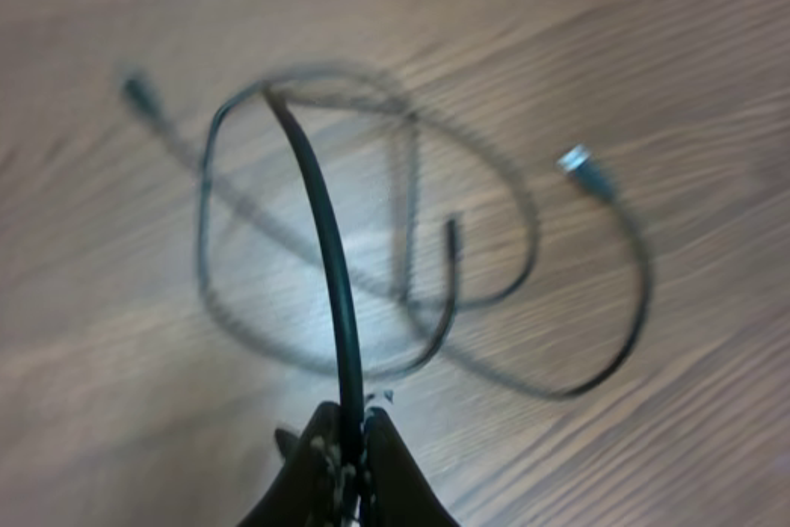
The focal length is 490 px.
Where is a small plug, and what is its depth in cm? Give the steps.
Location: (580, 169)
Endpoints: (569, 153), (604, 202)
Size in pixels = sqrt((604 - 569)^2 + (202 - 153)^2) = 60 px
Actual size: about 4.6 cm
Depth = focal length * actual size / size in pixels = 490 * 4.6 / 60 = 37.6 cm
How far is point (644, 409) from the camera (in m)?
0.34
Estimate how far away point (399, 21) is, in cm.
37.4
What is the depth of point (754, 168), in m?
0.40
